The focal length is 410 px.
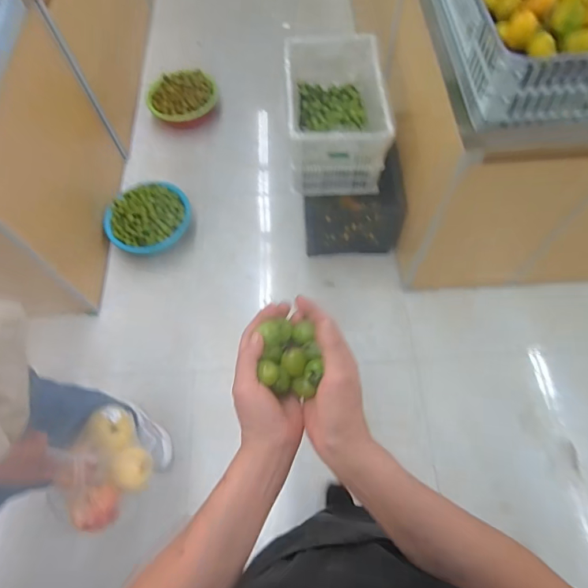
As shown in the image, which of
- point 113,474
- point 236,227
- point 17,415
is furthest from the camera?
point 236,227

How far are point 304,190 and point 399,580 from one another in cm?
124.0

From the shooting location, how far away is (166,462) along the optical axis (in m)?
1.318

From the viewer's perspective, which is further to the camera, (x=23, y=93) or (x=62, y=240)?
(x=62, y=240)

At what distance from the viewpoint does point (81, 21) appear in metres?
1.684

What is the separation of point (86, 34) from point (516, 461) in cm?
227.8

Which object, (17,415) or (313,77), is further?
(313,77)

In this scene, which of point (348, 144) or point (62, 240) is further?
point (62, 240)

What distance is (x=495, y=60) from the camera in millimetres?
838

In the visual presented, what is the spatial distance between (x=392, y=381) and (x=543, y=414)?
465 millimetres

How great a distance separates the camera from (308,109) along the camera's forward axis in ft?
5.021

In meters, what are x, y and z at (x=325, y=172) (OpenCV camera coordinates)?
(0.101, -0.397, 1.342)

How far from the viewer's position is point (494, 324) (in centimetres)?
142.2

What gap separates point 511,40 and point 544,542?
51.33 inches

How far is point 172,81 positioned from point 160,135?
0.839 feet

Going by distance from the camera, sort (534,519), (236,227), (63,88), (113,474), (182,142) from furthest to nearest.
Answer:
(182,142) > (236,227) > (63,88) > (534,519) > (113,474)

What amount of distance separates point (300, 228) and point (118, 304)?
0.764 metres

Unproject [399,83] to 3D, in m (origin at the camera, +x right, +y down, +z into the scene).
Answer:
(0.372, -0.748, 1.470)

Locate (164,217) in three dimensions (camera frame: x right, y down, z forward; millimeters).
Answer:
(-514, -304, 1615)

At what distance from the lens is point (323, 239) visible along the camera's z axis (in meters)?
1.594

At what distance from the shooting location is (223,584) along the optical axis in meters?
0.357

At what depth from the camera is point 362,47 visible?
1.443 m

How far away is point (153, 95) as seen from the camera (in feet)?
6.333
